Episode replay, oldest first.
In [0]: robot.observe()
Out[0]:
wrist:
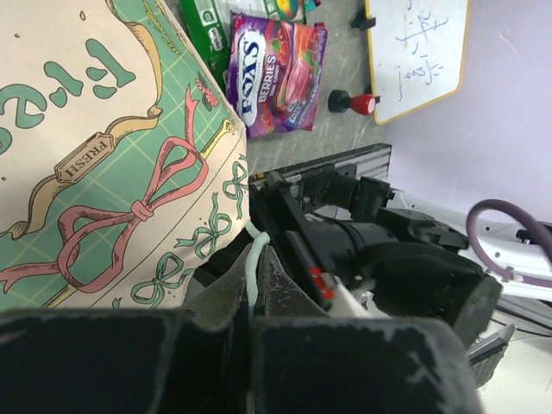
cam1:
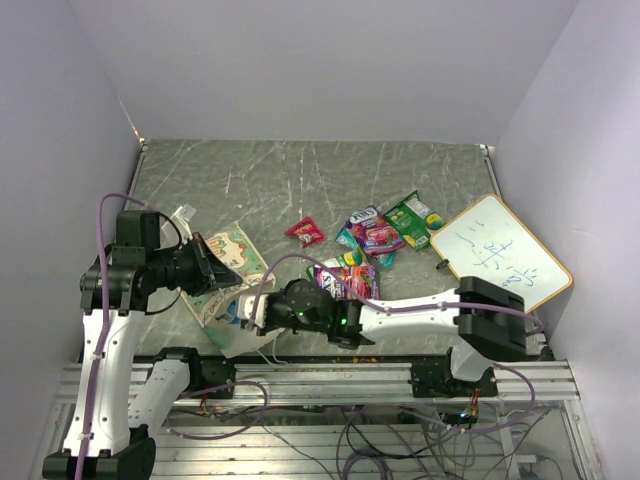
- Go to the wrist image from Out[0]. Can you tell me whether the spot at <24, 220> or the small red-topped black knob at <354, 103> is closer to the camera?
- The spot at <24, 220>.
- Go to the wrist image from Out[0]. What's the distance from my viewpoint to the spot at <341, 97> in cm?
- 59.7 centimeters.
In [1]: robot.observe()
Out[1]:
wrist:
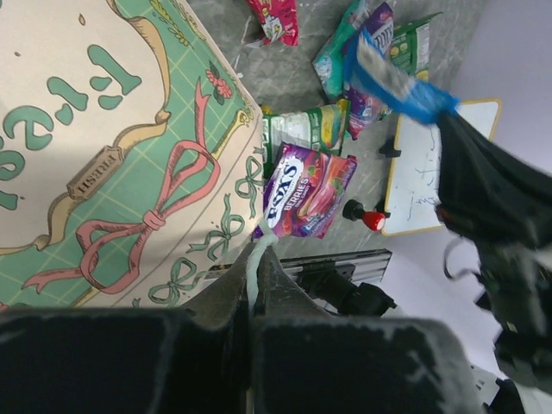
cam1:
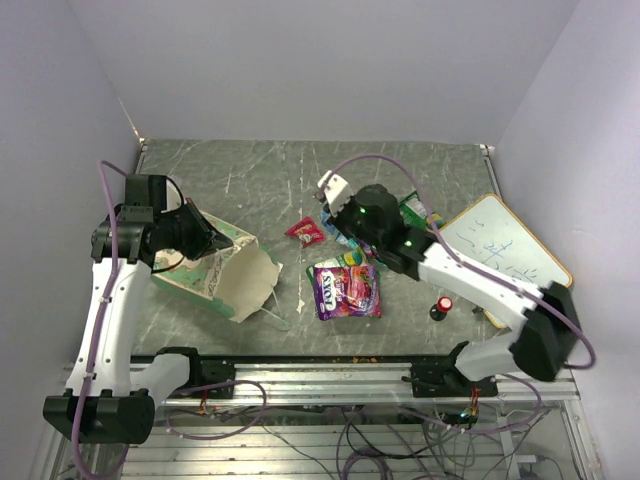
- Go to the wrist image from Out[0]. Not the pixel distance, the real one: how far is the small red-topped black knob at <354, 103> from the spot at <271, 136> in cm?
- 16.9 centimeters.
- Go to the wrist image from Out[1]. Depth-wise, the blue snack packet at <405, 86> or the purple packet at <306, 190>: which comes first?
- The blue snack packet.
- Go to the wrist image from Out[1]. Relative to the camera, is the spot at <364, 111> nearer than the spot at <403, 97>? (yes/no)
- No.
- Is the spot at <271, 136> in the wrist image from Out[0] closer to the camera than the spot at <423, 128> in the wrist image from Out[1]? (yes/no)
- Yes.
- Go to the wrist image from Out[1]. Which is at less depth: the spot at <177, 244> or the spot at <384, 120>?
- The spot at <177, 244>.
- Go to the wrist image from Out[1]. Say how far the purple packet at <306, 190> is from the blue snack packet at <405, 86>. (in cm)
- 18.1 centimeters.
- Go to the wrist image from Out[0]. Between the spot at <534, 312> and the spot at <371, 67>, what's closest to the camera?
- The spot at <371, 67>.
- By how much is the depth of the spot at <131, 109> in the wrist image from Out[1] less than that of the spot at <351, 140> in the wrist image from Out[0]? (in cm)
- 56.8 centimeters.
